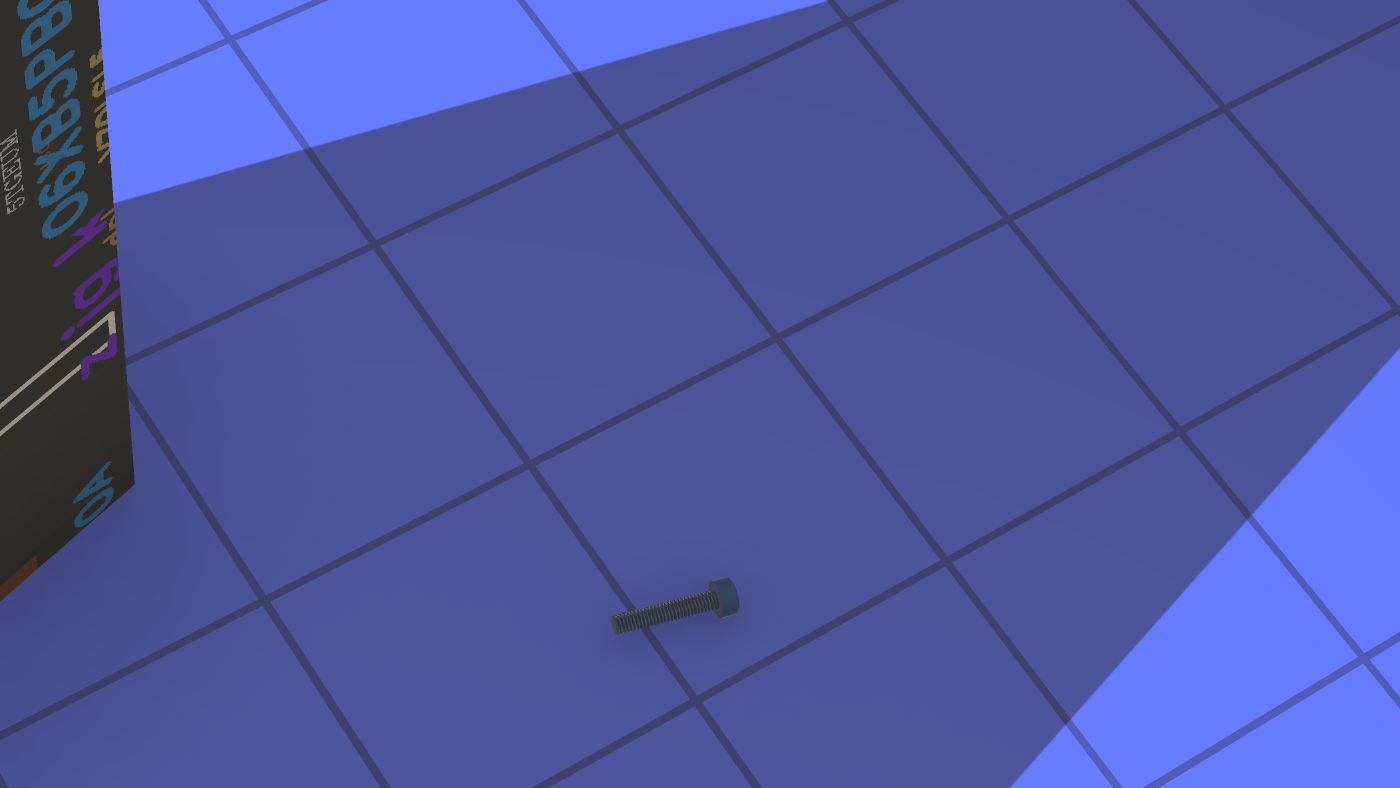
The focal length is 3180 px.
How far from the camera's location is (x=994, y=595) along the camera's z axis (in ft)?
1.549

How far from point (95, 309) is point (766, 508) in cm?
11.0

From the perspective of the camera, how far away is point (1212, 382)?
49.6 cm

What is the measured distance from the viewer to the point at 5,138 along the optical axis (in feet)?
1.215

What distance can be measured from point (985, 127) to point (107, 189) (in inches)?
6.68

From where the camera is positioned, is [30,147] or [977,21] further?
[977,21]

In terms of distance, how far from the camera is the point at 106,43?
0.505m

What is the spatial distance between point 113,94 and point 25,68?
0.452ft

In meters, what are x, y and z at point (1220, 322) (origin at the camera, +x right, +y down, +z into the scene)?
(0.082, -0.011, 0.502)

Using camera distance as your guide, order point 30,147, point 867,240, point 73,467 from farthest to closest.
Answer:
point 867,240, point 73,467, point 30,147

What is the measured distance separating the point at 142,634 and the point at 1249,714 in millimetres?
161

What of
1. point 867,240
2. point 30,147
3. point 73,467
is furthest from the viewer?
point 867,240

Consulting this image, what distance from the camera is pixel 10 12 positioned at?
0.354 metres

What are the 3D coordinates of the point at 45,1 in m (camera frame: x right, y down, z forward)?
(-0.074, -0.044, 0.358)

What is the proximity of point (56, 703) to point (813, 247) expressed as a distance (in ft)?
0.454

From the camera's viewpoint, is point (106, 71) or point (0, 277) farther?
point (106, 71)

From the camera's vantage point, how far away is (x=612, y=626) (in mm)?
460

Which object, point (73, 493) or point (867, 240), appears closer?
point (73, 493)

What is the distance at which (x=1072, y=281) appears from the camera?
19.81 inches

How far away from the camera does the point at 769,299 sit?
495mm

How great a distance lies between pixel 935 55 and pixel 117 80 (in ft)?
0.435

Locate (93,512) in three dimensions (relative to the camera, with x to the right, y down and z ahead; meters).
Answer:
(-0.088, 0.017, 0.459)

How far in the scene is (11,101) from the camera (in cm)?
36.6
